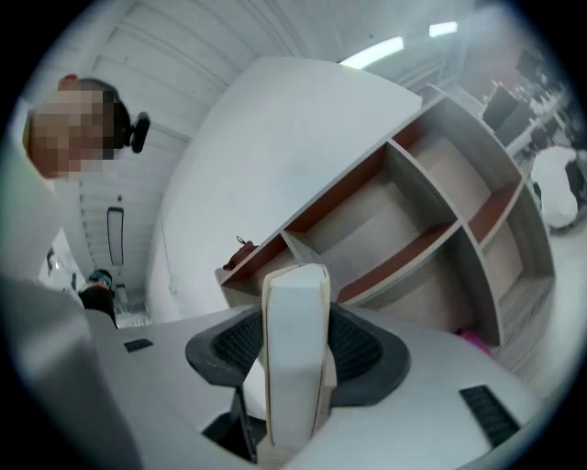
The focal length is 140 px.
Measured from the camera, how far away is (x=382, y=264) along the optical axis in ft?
1.072

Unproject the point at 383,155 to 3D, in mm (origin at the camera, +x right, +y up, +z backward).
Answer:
(207, 187, -262)

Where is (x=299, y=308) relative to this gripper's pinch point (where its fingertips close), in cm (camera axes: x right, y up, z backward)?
(1.0, 0.4, 2.1)

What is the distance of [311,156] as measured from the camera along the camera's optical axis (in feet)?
1.476

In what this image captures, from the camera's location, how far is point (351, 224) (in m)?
0.375

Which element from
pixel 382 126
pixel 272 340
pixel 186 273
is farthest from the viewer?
pixel 186 273

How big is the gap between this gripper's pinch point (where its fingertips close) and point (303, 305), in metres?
0.025

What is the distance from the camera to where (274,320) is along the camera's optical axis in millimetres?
85

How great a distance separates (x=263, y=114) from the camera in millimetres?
586

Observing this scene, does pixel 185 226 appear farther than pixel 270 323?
Yes

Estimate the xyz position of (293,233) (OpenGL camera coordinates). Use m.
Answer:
(-0.002, 0.006, -0.362)

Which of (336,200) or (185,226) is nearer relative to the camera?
(336,200)

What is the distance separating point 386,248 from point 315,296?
0.334 metres

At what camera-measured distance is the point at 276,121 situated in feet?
1.768

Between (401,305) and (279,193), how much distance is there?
0.530 meters

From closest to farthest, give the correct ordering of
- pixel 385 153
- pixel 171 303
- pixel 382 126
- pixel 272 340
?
pixel 272 340, pixel 385 153, pixel 382 126, pixel 171 303

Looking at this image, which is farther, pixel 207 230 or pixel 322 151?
pixel 207 230

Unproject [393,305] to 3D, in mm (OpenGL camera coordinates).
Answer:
(265, -187, -304)

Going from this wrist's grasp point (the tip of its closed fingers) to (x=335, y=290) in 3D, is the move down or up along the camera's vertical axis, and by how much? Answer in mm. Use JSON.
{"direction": "down", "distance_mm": 88}

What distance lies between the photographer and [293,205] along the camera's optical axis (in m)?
0.472

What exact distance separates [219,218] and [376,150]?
717 mm

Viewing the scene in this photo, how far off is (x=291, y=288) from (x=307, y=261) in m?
0.231

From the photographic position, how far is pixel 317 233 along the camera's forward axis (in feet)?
1.388

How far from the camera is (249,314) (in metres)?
0.079

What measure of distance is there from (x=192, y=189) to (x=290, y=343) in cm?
119.0

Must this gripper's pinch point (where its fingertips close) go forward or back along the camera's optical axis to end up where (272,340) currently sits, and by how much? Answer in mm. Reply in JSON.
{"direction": "back", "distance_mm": 25}

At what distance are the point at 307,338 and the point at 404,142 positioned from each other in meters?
0.428
